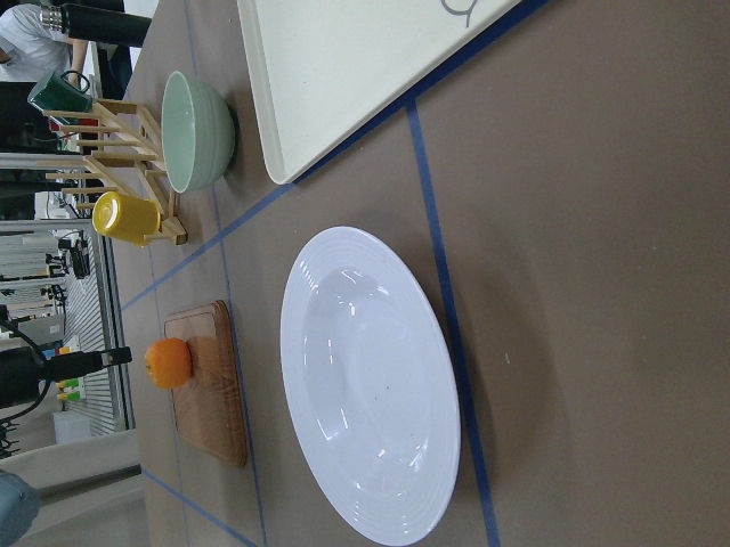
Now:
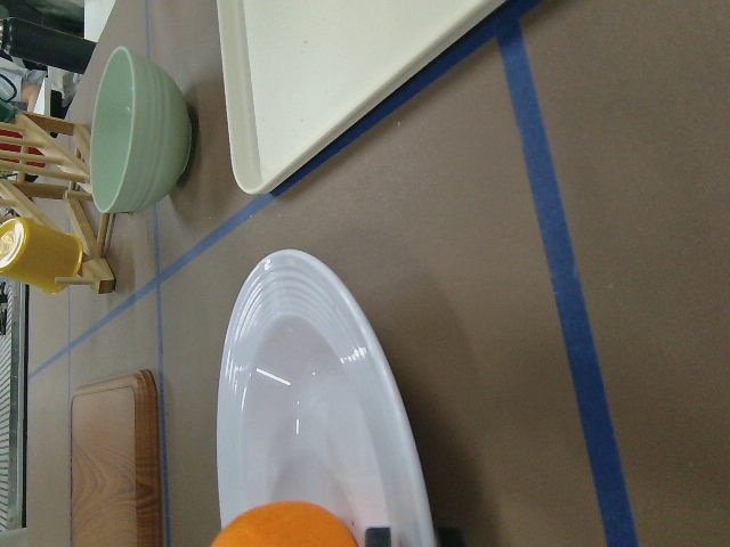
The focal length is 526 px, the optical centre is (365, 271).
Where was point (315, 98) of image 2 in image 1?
[314, 122]
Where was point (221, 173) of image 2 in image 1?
[259, 162]
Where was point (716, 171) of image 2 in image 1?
[492, 197]
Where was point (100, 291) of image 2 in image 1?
[177, 243]
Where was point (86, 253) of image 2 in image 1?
[162, 214]
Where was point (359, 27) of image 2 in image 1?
[337, 80]
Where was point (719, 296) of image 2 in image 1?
[493, 258]
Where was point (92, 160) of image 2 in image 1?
[165, 151]
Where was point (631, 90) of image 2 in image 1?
[462, 150]
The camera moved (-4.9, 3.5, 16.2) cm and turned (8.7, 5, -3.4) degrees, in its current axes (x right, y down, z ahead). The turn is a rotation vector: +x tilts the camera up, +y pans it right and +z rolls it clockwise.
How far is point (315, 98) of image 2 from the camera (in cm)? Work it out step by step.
In image 1: (314, 122)
Lens distortion: small
Corrected for the turn = (314, 122) rotated by (-8.7, -5, 3.4) degrees = (276, 200)
Disparity in y = 200 − 98 = 102 px
Pixels from centre = 200 − 271 = -71 px
Depth = (focal length × move down − pixels from centre × move ahead) ÷ disparity = (526 × 3.5 − (-71) × 16.2) ÷ 102 = (1841 − (-1150.2)) ÷ 102 = 2991.2 ÷ 102 = 29.3 cm
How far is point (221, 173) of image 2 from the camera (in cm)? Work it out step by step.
In image 1: (259, 162)
Lens distortion: small
Corrected for the turn = (259, 162) rotated by (-8.7, -5, 3.4) degrees = (217, 235)
Disparity in y = 235 − 173 = 62 px
Pixels from centre = 235 − 271 = -36 px
Depth = (focal length × move down − pixels from centre × move ahead) ÷ disparity = (526 × 3.5 − (-36) × 16.2) ÷ 62 = (1841 − (-583.2)) ÷ 62 = 2424.2 ÷ 62 = 39.1 cm
